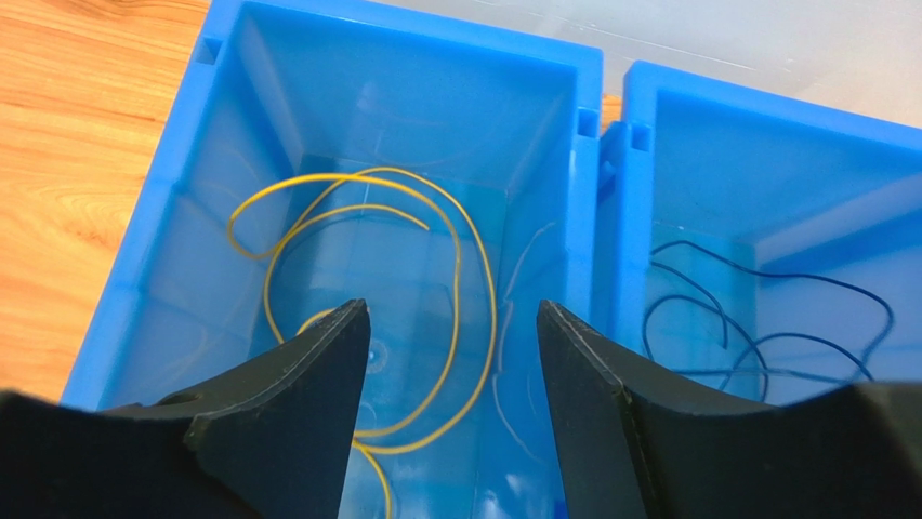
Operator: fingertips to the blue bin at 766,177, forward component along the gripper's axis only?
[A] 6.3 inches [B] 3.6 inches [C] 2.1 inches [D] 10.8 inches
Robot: B
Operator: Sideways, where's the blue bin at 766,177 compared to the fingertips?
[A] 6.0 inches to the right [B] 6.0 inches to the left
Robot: A
